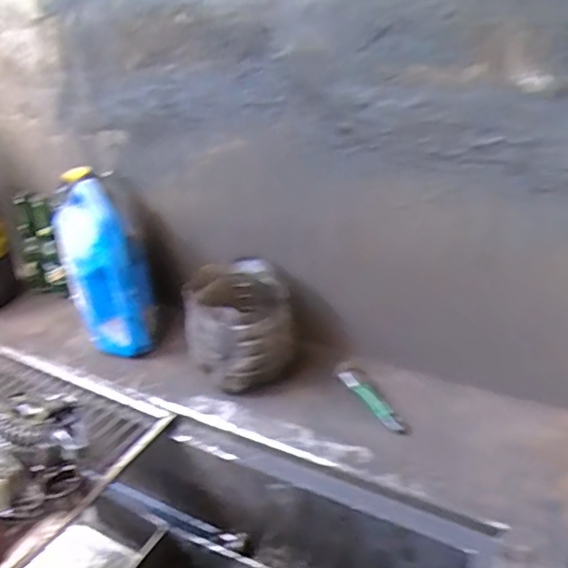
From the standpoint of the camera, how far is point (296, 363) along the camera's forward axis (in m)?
0.943

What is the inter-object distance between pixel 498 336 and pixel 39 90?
0.885 metres

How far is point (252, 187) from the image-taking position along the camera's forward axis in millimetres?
917

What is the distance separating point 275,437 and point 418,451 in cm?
20.0

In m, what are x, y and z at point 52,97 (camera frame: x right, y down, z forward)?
(-0.411, -0.332, 1.023)

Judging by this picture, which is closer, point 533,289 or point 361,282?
point 533,289

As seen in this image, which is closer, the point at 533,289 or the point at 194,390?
the point at 533,289

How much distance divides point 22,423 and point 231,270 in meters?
0.384

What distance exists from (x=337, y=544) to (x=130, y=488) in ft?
1.076

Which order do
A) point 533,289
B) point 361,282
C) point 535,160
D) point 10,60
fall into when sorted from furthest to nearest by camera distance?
point 10,60 → point 361,282 → point 533,289 → point 535,160

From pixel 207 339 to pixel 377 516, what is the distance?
0.351 meters

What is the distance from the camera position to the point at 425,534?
0.711 meters

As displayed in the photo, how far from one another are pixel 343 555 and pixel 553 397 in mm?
370

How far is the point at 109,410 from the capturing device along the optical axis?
91.8 cm

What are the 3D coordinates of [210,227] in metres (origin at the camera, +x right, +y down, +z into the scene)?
(-0.125, -0.095, 0.976)

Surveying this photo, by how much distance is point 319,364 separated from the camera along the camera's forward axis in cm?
93.2

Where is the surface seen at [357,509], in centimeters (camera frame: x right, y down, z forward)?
(9.5, 29.3, 74.6)

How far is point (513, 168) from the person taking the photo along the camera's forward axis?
70.8cm

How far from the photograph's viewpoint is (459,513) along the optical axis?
70.9 centimetres

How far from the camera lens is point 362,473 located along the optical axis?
77.2 centimetres

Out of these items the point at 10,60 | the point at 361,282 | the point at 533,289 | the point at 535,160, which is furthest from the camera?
the point at 10,60

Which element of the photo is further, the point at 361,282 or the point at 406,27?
the point at 361,282

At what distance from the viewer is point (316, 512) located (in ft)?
2.586
